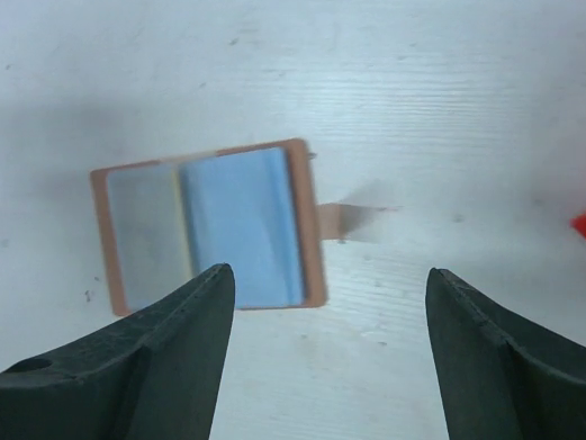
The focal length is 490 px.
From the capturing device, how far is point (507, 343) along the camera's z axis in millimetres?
83

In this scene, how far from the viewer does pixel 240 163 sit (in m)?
0.302

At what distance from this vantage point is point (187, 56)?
319 mm

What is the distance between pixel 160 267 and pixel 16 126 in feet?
0.512

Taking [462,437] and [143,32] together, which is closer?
[462,437]

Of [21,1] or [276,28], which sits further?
[21,1]

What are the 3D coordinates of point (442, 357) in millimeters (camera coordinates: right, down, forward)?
(38, 35, 122)

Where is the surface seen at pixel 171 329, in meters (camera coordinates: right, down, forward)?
(-0.023, 0.021, 0.095)

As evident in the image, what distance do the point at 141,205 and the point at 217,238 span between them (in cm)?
6.4

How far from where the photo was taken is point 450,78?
26.3 centimetres

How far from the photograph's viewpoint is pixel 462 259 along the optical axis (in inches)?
10.72

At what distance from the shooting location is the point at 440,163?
27.1 centimetres

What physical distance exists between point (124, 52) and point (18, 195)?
140mm

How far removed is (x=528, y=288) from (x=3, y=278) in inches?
14.98

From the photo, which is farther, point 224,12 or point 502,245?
point 224,12

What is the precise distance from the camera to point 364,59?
27.9 centimetres

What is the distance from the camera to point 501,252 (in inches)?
10.41

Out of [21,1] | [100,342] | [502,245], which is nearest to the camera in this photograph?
[100,342]

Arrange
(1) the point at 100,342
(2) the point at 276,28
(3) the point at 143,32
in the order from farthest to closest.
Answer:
1. (3) the point at 143,32
2. (2) the point at 276,28
3. (1) the point at 100,342

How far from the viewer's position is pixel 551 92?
0.245 m

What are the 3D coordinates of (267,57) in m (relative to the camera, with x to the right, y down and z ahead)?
(-0.015, -0.099, 0.300)

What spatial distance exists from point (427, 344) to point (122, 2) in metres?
0.294

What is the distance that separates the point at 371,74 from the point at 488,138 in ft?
0.248
